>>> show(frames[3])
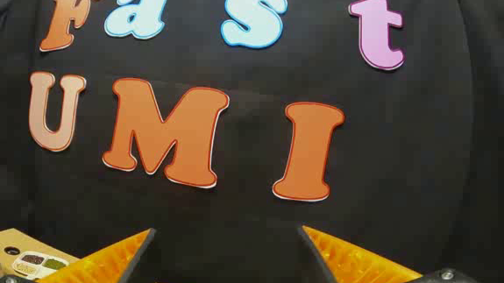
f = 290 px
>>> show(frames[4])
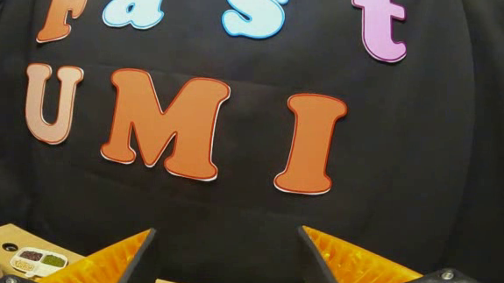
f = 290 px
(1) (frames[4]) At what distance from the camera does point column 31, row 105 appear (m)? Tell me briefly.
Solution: Somewhere near 0.757m.
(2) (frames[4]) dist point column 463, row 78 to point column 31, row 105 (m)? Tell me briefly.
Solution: ~1.480m
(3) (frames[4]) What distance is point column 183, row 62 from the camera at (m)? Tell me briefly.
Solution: Its depth is about 0.752m.
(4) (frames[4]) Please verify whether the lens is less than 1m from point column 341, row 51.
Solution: yes
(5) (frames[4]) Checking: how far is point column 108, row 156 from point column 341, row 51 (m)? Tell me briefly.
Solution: I'd say 0.767m.
